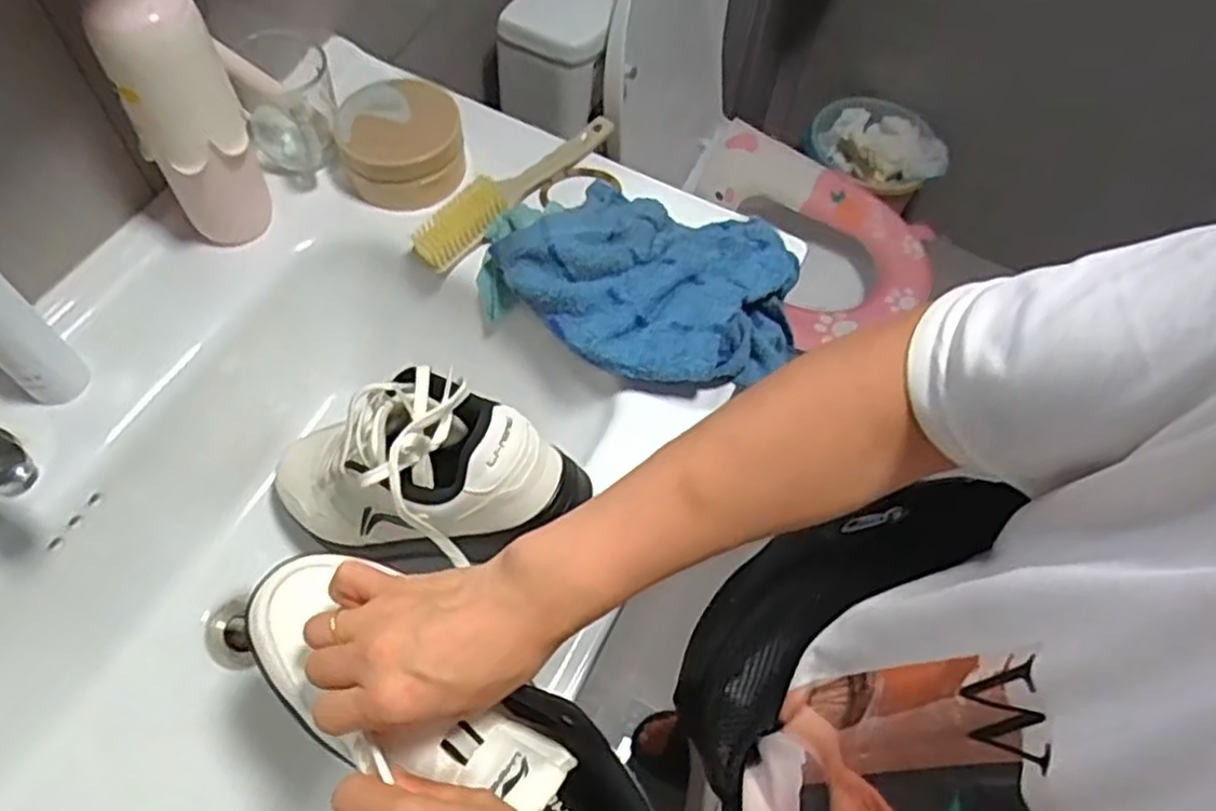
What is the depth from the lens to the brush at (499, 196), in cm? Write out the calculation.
Edge pixels: (424, 264), (602, 116)
Physical size across the view ≈ 20.1 cm
Size in pixels = √((602 − 424)² + (264 − 116)²) = 231 px
Focal length ≈ 780 px
Depth = focal length × physical size ÷ size in pixels = 780 × 20.1 ÷ 231 = 67.9 cm
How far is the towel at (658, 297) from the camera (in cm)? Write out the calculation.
Edge pixels: (480, 276), (795, 351)
Physical size across the view ≈ 25.8 cm
Size in pixels = √((795 − 480)² + (351 − 276)²) = 324 px
Depth = focal length × physical size ÷ size in pixels = 780 × 25.8 ÷ 324 = 62.1 cm
